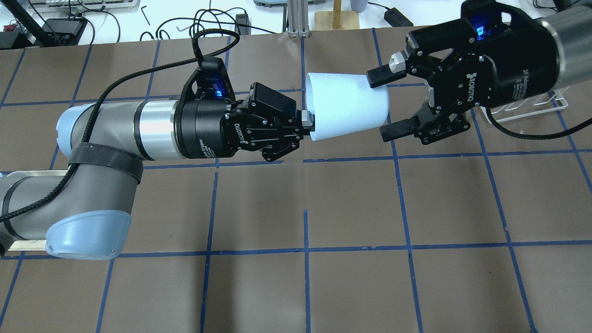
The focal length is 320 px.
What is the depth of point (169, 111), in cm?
37.9
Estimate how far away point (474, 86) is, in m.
0.35
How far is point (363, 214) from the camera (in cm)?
80.7
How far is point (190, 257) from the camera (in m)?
0.80
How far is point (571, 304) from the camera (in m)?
0.71
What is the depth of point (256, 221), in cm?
82.1
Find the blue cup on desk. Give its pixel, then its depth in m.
(358, 6), 1.181 m
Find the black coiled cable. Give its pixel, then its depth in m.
(204, 15), 1.229 m
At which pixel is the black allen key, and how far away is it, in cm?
(143, 13), 127.9 cm
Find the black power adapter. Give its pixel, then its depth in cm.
(395, 18), 115.4 cm
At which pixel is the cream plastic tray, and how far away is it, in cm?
(22, 245), 82.3 cm
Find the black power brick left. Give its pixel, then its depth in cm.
(61, 27), 123.0 cm
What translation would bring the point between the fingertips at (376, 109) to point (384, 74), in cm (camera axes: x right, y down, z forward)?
-0.3, -2.8, -4.7
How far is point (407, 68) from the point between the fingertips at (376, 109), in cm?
6.5
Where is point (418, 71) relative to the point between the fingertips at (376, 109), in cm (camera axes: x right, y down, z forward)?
3.0, -2.9, -5.3
